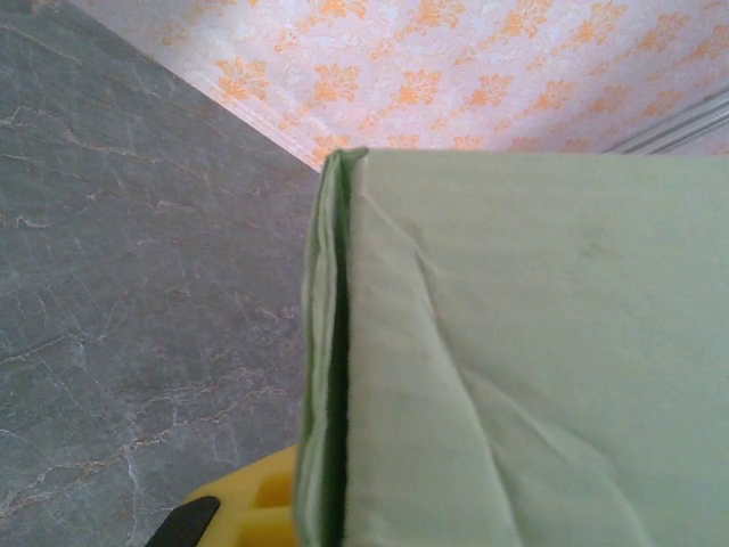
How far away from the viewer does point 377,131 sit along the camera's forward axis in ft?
1.757

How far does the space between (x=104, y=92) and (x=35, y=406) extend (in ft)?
0.741

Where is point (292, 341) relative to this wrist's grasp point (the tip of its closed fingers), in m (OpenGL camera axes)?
(-0.057, -0.022, -0.284)

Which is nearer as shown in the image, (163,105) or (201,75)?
(163,105)

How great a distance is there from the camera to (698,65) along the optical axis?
568 millimetres

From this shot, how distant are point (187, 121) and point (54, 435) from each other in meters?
0.276

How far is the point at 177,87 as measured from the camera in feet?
1.293

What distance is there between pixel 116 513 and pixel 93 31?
33.4 centimetres

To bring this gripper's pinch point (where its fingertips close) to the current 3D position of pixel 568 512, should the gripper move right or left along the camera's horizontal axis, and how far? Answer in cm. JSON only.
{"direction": "right", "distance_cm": 2.4}

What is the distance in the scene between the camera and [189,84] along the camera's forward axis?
1.357 ft

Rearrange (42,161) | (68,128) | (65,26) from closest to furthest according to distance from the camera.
1. (42,161)
2. (68,128)
3. (65,26)

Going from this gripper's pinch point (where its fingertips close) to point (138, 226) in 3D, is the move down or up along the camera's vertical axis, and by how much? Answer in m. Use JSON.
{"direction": "up", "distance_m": 0.066}

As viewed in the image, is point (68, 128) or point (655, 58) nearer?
point (68, 128)

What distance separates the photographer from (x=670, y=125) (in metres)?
0.653

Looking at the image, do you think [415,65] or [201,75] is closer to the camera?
[201,75]

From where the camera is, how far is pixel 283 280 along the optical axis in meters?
0.406

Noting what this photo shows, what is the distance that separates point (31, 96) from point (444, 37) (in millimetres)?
354

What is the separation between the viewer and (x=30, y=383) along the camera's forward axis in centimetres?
20.2

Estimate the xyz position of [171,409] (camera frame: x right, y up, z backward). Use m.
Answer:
(-0.108, -0.078, -0.257)

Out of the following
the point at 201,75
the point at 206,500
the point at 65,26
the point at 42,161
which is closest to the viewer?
the point at 206,500

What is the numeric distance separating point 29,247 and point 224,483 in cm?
22.5

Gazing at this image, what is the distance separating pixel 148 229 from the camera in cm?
29.9

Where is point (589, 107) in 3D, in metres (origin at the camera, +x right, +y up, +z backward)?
(0.307, 0.222, -0.592)

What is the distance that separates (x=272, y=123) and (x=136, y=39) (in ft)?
0.498

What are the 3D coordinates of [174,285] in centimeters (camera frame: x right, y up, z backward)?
(-12.3, -0.7, -29.8)

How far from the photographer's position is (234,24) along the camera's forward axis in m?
0.376

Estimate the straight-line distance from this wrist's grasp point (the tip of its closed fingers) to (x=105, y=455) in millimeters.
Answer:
183
